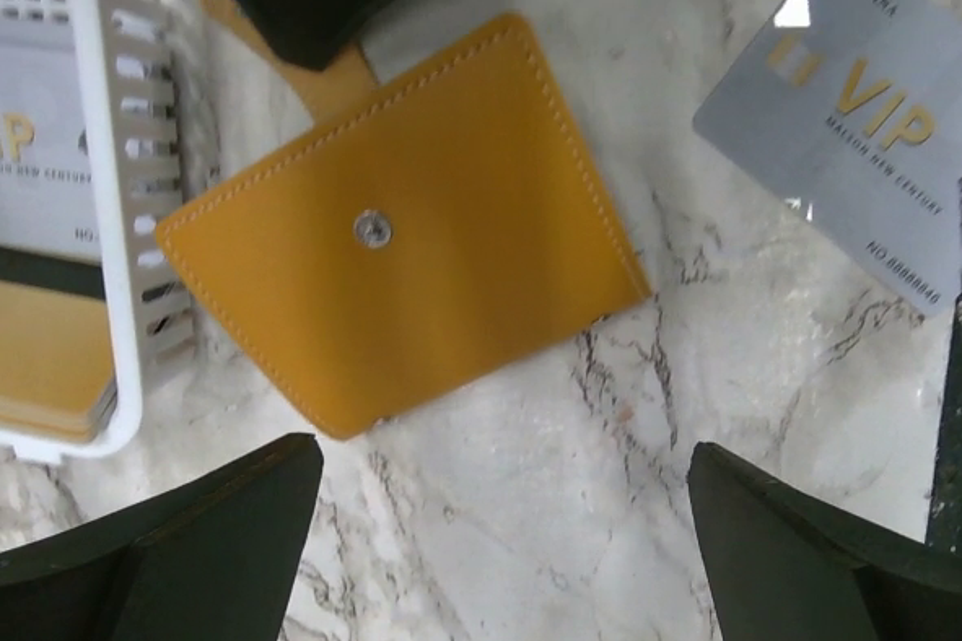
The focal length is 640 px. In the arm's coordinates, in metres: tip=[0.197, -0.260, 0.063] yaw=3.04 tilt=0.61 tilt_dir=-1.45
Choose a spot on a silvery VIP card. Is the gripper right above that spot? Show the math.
Silvery VIP card: at (863, 104)
Spot straight below the gripper: (529, 396)
Gap right in the image ~ 0.085 m
Gap up in the image ~ 0.082 m
Image right, in the arm's axes = (cos(yaw), sin(yaw)) = (cos(3.04), sin(3.04)) = (-0.995, 0.101)
Image up, in the arm's axes = (-sin(yaw), cos(yaw)) = (-0.101, -0.995)
Move = gap right * image right + gap up * image up = 0.085 * (-0.995, 0.101) + 0.082 * (-0.101, -0.995) = (-0.093, -0.073) m
New position = tip + move = (0.197, -0.260) + (-0.093, -0.073) = (0.104, -0.333) m
Length of the move = sqrt((-0.093)**2 + (-0.073)**2) = 0.118 m
Lined up (within 0.02 m)? 0.118 >= 0.02, so no
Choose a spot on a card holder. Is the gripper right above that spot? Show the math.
Card holder: at (432, 238)
Spot straight below the gripper: (529, 396)
Gap right in the image ~ -0.021 m
Gap up in the image ~ 0.049 m
Image right, in the arm's axes = (cos(yaw), sin(yaw)) = (cos(3.04), sin(3.04)) = (-0.995, 0.101)
Image up, in the arm's axes = (-sin(yaw), cos(yaw)) = (-0.101, -0.995)
Move = gap right * image right + gap up * image up = -0.021 * (-0.995, 0.101) + 0.049 * (-0.101, -0.995) = (0.016, -0.051) m
New position = tip + move = (0.197, -0.260) + (0.016, -0.051) = (0.213, -0.311) m
Length of the move = sqrt(0.016**2 + (-0.051)**2) = 0.053 m
Lined up (within 0.02 m)? 0.053 >= 0.02, so no
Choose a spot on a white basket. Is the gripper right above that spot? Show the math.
White basket: at (118, 18)
Spot straight below the gripper: (529, 396)
Gap right in the image ~ -0.095 m
Gap up in the image ~ 0.101 m
Image right, in the arm's axes = (cos(yaw), sin(yaw)) = (cos(3.04), sin(3.04)) = (-0.995, 0.101)
Image up, in the arm's axes = (-sin(yaw), cos(yaw)) = (-0.101, -0.995)
Move = gap right * image right + gap up * image up = -0.095 * (-0.995, 0.101) + 0.101 * (-0.101, -0.995) = (0.084, -0.110) m
New position = tip + move = (0.197, -0.260) + (0.084, -0.110) = (0.281, -0.370) m
Length of the move = sqrt(0.084**2 + (-0.110)**2) = 0.138 m
Lined up (within 0.02 m)? 0.138 >= 0.02, so no
